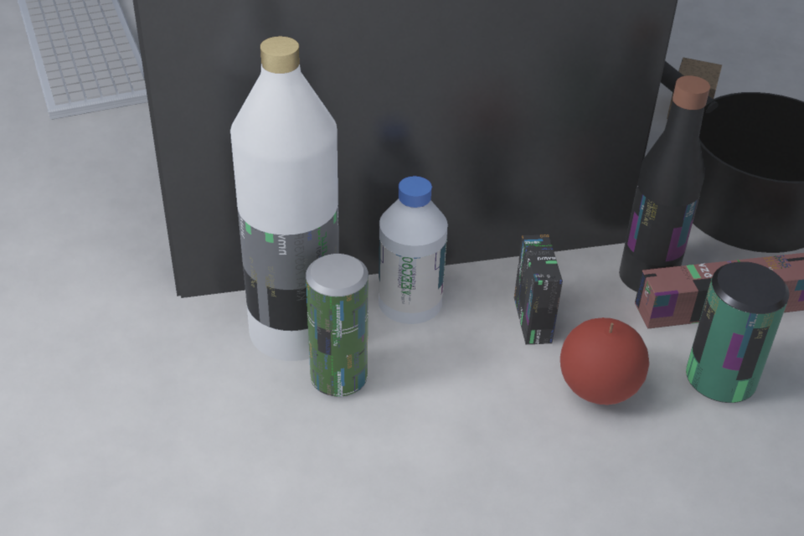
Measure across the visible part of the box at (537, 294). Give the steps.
Physical size ≈ 10.5 cm
Edges: (531, 343), (545, 234)
Size in pixels = √((545 − 531)² + (343 − 234)²) = 110 px
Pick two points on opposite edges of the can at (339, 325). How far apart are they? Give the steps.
Physical size ≈ 5.1 cm
Edges: (308, 325), (367, 325)
Size in pixels = 367 − 308 = 59 px
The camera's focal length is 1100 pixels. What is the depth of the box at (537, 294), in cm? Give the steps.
Distance from the camera = focal length × physical size / size in pixels = 1100 × 10.5 / 110 = 105.0 cm
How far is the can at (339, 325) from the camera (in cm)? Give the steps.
Distance from the camera = focal length × physical size / size in pixels = 1100 × 5.1 / 59 = 95.1 cm
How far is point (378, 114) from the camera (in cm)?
99.9
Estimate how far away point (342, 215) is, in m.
1.07
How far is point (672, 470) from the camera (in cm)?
94.8
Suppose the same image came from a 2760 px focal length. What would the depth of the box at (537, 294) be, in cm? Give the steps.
Distance from the camera = focal length × physical size / size in pixels = 2760 × 10.5 / 110 = 263.5 cm
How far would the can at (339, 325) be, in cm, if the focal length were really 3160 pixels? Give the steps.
Distance from the camera = focal length × physical size / size in pixels = 3160 × 5.1 / 59 = 273.2 cm
